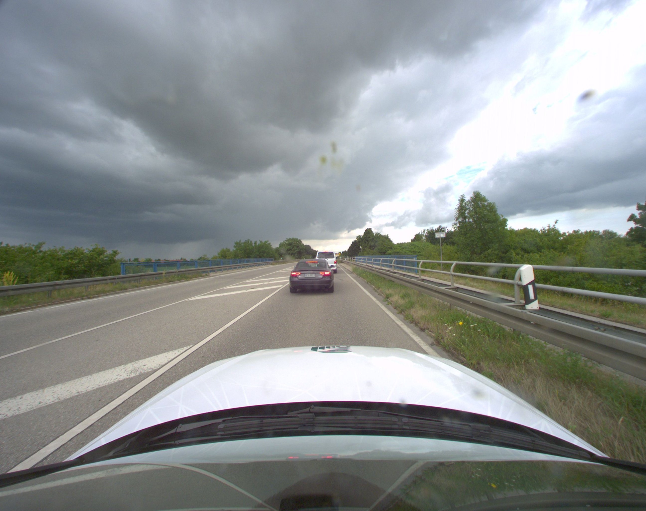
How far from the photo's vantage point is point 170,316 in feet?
20.7

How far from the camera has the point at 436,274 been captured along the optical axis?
14195 millimetres

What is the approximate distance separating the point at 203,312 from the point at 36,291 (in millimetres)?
6664

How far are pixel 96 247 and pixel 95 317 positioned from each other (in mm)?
11344

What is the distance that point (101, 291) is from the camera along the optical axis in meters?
10.3

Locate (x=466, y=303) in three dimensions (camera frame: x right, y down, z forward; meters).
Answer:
(2.58, 0.90, 4.48)

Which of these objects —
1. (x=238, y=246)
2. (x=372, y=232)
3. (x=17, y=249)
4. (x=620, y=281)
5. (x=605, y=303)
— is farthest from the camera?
(x=372, y=232)

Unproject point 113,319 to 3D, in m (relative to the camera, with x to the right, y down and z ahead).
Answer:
(-5.34, 1.62, 6.03)

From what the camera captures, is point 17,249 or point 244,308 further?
point 17,249

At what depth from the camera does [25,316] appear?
664cm

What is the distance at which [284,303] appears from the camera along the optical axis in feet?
25.6

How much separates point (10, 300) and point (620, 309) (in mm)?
17074

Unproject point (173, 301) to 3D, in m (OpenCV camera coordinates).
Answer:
(-5.37, 1.64, 8.41)

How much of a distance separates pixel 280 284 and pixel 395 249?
126ft

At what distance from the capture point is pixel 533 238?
12.5 metres

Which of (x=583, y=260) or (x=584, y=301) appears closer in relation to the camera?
(x=584, y=301)

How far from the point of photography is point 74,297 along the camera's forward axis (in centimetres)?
901

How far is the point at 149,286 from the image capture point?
41.7ft

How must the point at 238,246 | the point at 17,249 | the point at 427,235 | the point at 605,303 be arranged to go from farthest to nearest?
the point at 427,235 → the point at 238,246 → the point at 17,249 → the point at 605,303

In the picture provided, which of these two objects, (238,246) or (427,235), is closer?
(238,246)

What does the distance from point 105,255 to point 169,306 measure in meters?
11.2

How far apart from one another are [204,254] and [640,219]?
57.7 metres

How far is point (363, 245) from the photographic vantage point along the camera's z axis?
53.5 meters
